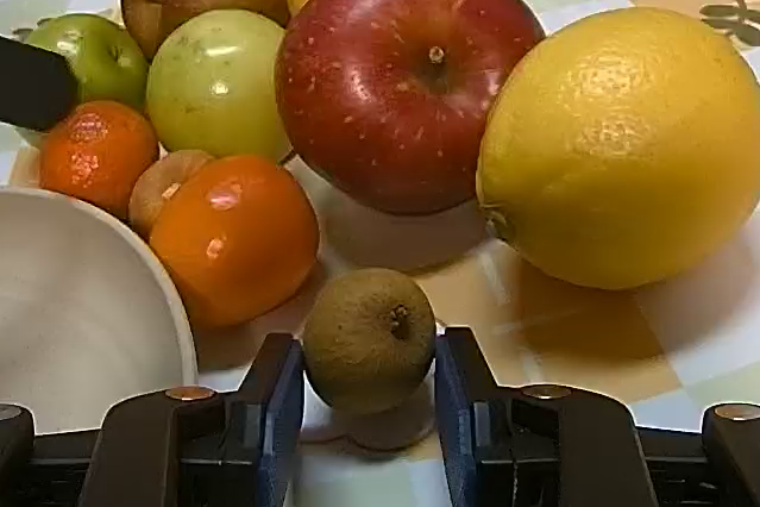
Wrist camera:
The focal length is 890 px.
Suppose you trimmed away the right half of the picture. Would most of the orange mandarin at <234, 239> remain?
Yes
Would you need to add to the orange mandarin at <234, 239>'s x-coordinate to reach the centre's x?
Yes
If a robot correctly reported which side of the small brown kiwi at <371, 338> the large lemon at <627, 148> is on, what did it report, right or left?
Right
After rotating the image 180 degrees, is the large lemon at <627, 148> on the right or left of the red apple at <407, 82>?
Left
